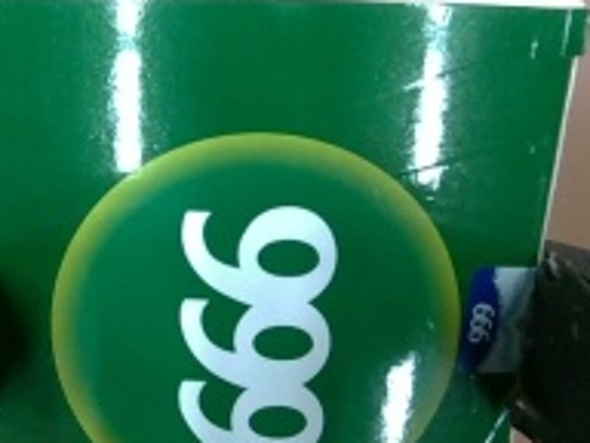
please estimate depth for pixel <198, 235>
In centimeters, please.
8.5cm

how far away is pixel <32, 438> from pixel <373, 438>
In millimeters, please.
48mm

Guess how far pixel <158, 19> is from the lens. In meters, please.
0.079m

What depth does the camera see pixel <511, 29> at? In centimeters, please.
8.3cm

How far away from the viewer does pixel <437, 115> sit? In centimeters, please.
8.5cm

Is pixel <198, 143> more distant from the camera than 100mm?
nope

